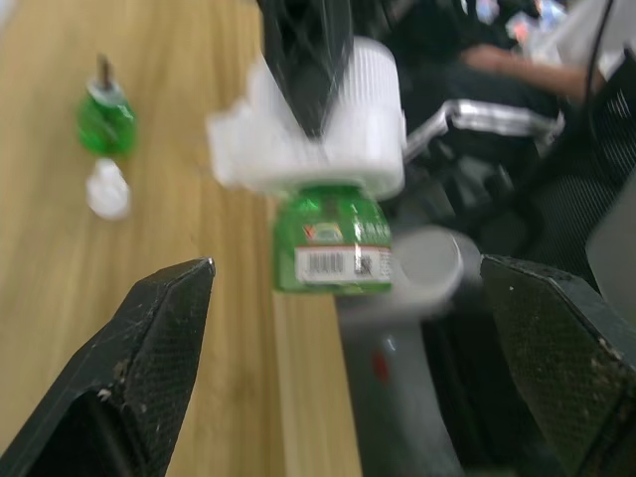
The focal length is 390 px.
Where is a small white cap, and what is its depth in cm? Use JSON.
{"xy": [107, 189], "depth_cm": 28.0}
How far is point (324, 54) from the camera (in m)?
0.12
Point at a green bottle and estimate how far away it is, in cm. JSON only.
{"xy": [334, 243], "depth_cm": 12.7}
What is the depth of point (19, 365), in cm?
22.1
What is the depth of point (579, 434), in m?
0.06
